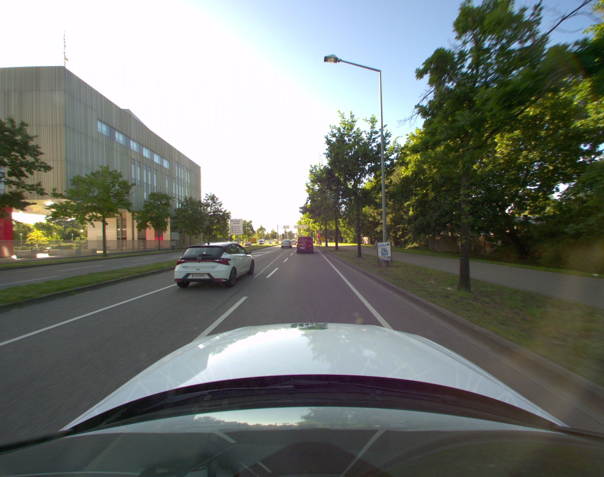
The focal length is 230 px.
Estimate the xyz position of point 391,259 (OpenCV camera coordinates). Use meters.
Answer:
(4.96, 1.31, 13.20)

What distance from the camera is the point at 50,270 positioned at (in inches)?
571

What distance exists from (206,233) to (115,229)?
19059 mm

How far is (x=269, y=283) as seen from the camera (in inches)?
305

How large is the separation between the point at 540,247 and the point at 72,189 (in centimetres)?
3974

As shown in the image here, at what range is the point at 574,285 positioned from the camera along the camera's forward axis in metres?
5.76

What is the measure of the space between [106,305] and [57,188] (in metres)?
35.3

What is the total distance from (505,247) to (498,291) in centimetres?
1494

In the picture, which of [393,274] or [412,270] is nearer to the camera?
[393,274]

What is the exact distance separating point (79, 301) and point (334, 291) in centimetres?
662

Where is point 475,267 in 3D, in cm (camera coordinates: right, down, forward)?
(689, 122, 922)

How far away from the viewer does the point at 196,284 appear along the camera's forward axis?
6008 mm

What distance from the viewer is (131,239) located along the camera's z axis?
40.4m

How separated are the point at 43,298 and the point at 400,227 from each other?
3111 centimetres

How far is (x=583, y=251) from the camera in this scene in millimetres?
10650

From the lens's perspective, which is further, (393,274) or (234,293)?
(393,274)

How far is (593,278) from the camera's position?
248 inches

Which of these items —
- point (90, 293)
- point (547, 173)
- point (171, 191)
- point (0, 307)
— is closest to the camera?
point (0, 307)

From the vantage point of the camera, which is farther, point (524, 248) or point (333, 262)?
point (524, 248)

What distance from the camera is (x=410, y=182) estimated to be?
16.0 m

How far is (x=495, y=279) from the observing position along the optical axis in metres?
6.84

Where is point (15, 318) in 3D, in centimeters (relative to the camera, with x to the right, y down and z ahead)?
(-579, 159, 450)

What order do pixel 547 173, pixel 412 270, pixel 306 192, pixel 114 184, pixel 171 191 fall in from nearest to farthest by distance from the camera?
pixel 412 270, pixel 547 173, pixel 114 184, pixel 306 192, pixel 171 191
